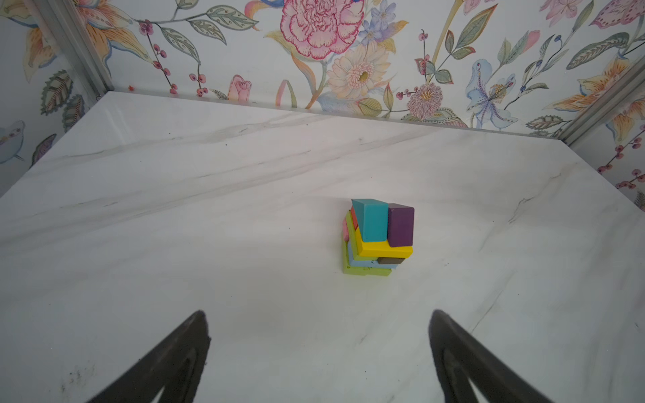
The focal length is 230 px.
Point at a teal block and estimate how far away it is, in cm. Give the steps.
Position in the image: (370, 210)
Endpoints: (357, 220), (387, 220)
Size in the image = 387 - 357 = 30 px
Physical size ~ 3.4 cm
Depth = focal length * physical size / size in the image = 230 * 3.4 / 30 = 26.1 cm
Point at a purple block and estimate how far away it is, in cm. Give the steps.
Position in the image: (401, 213)
Endpoints: (400, 246), (401, 204)
Size in the image = sqrt((401 - 400)**2 + (246 - 204)**2) = 42 px
Physical size ~ 4.5 cm
Depth = focal length * physical size / size in the image = 230 * 4.5 / 42 = 24.6 cm
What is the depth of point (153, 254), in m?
0.270
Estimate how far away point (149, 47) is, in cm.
44.5
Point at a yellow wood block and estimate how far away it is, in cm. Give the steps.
Position in the image: (379, 249)
Endpoints: (355, 240), (404, 258)
Size in the image = sqrt((404 - 355)**2 + (258 - 240)**2) = 52 px
Physical size ~ 6.0 cm
Depth = focal length * physical size / size in the image = 230 * 6.0 / 52 = 26.5 cm
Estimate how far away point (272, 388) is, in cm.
21.2
